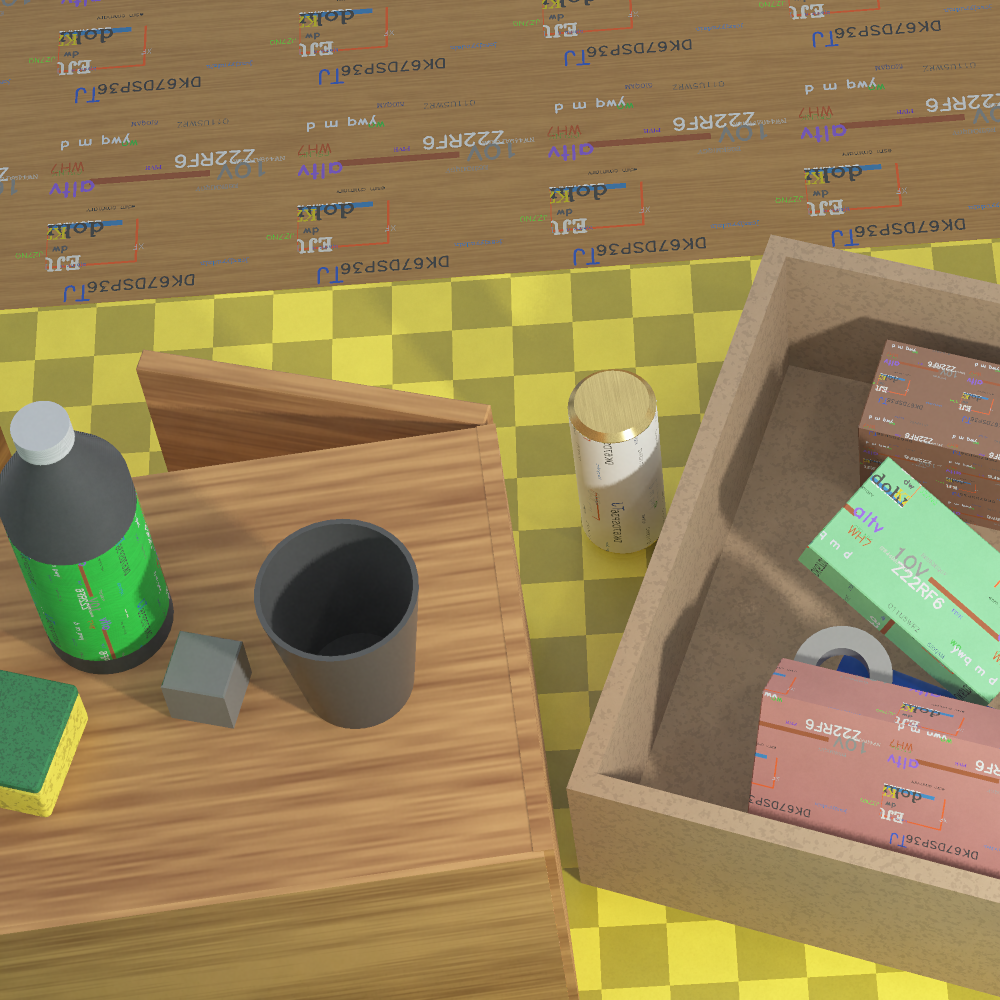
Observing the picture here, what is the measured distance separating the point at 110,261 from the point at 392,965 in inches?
55.55

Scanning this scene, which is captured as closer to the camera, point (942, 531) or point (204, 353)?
point (942, 531)

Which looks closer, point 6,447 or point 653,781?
point 653,781

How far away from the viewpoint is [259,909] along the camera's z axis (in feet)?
5.738

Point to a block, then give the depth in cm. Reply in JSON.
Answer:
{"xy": [206, 679], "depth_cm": 177.0}

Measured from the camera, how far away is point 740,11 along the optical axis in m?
3.212

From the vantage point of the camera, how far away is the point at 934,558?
1.939 metres

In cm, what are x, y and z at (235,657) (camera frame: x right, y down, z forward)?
(-13.9, 8.3, 177.5)

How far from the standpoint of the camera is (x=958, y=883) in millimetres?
1833

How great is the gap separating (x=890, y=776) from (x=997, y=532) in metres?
0.263

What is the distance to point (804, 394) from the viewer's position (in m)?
2.154

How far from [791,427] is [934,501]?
20.8cm

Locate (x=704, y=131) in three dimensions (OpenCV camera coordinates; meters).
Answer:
(0.190, -0.343, 3.138)

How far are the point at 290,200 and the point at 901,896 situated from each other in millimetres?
1435

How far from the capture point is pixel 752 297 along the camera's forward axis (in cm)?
205.5

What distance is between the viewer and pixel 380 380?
2.193 meters

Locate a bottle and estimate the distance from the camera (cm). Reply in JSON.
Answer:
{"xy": [83, 544], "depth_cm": 171.0}

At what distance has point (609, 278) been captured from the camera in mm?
2221

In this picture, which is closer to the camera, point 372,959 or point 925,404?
point 372,959
